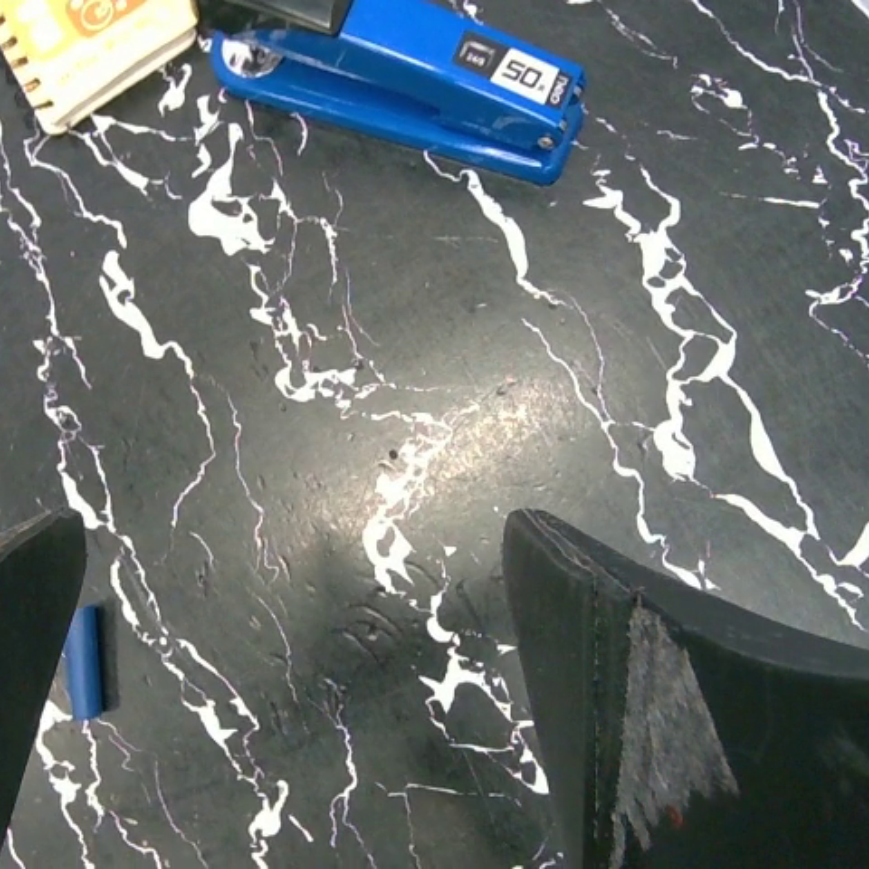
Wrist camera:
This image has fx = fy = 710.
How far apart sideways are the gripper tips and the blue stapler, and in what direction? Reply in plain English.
Roughly 3.8 cm right for the blue stapler.

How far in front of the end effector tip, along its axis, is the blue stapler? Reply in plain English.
Roughly 16.7 cm.

